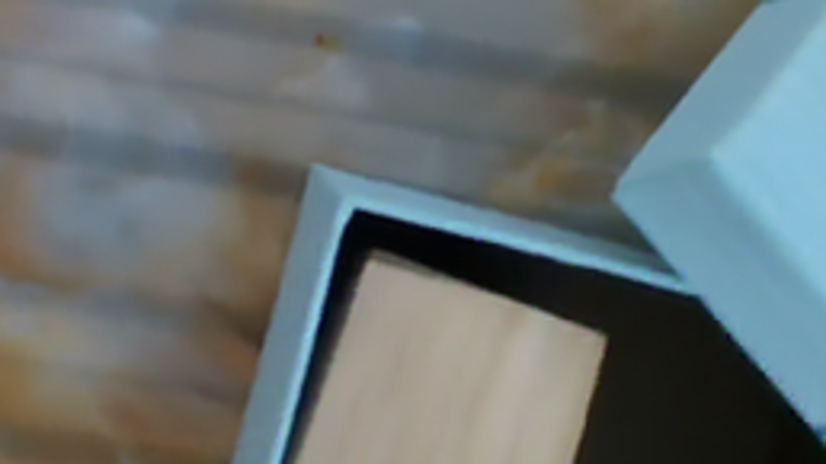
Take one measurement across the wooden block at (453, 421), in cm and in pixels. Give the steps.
Physical size ~ 5.9 cm
Endpoints: (325, 379), (571, 461)
Apparent size = sqrt((571 - 325)**2 + (461 - 379)**2) = 259 px
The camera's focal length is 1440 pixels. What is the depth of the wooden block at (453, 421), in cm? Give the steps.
Depth = focal length * physical size / apparent size = 1440 * 5.9 / 259 = 32.8 cm
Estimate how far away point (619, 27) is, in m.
0.382
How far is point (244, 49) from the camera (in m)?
0.373
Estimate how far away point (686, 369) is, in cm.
38.8
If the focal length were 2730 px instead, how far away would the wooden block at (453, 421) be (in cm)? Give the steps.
Depth = focal length * physical size / apparent size = 2730 * 5.9 / 259 = 62.2 cm
